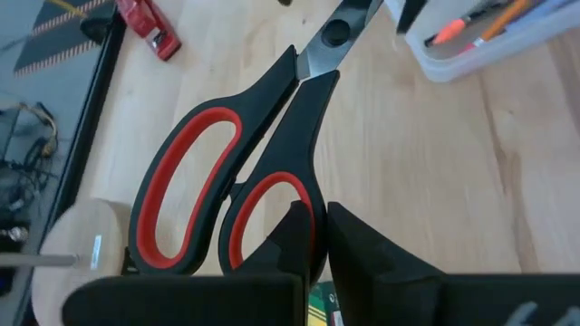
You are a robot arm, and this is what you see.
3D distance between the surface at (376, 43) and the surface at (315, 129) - 21 cm.
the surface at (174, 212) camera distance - 32 cm.
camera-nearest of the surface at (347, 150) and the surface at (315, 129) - The surface at (315, 129).
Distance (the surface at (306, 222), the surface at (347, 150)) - 18 cm.
